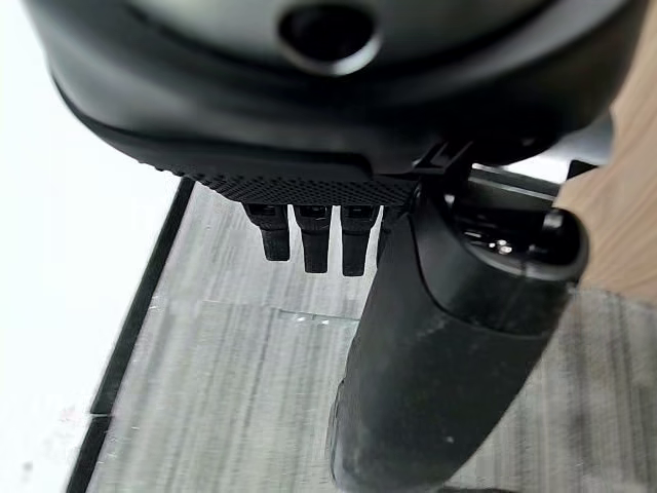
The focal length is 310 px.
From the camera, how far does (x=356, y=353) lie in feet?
0.26

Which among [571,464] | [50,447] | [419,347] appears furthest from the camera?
[50,447]

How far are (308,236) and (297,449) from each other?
0.49 meters

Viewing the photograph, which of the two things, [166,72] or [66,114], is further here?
[66,114]

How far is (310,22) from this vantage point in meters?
0.04

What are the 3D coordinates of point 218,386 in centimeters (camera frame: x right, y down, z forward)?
(-23.9, 24.3, 59.5)

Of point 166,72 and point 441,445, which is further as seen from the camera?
point 441,445

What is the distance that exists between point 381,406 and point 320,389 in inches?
20.58

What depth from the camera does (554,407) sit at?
0.47m

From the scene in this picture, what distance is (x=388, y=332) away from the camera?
0.07 metres

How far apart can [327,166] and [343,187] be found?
1.4 centimetres

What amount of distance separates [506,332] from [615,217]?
40.1cm

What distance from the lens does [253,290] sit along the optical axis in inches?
25.94

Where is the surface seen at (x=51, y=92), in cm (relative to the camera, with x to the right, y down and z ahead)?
(-52.1, -29.8, 54.6)

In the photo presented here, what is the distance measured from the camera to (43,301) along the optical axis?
551 millimetres

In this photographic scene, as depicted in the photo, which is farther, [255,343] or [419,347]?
[255,343]

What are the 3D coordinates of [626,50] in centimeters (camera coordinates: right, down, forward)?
(3.8, -2.8, 4.1)

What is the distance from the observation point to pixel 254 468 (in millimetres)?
526

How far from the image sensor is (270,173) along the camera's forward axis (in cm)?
6.5

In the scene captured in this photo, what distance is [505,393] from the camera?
0.06 meters

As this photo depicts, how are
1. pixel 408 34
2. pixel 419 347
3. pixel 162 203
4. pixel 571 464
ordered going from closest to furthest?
pixel 408 34, pixel 419 347, pixel 571 464, pixel 162 203

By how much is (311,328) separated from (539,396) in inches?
15.35

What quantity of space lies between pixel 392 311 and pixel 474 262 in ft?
0.07
